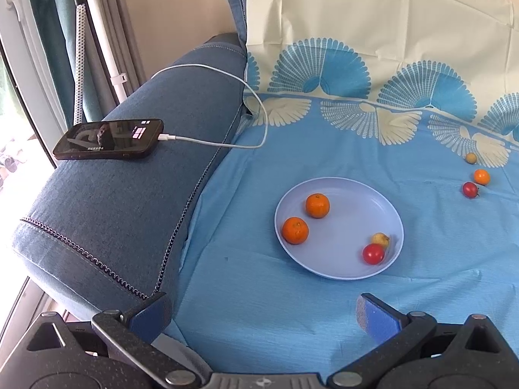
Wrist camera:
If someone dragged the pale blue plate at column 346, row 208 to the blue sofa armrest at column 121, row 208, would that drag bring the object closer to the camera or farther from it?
Closer
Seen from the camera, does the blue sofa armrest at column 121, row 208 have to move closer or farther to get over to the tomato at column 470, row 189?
Farther
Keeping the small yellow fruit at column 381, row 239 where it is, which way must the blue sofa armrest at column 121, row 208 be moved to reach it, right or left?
Right
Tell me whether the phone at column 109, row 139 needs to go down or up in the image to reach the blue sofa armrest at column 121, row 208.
Down
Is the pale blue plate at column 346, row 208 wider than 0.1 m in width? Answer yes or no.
Yes
